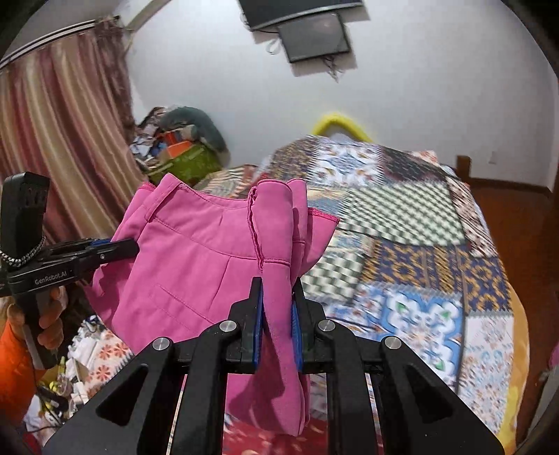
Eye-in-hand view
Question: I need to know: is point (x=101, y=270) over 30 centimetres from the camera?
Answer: no

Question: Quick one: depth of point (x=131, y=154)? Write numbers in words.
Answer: one hundred forty-seven centimetres

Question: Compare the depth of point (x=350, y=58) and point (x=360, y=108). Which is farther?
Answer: point (x=360, y=108)

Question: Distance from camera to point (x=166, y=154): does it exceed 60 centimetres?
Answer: yes

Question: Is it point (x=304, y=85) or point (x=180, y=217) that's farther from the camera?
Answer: point (x=304, y=85)

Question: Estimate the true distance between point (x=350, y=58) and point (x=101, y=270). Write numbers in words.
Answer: one hundred forty-eight centimetres

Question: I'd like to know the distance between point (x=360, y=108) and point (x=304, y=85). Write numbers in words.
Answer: thirty-nine centimetres

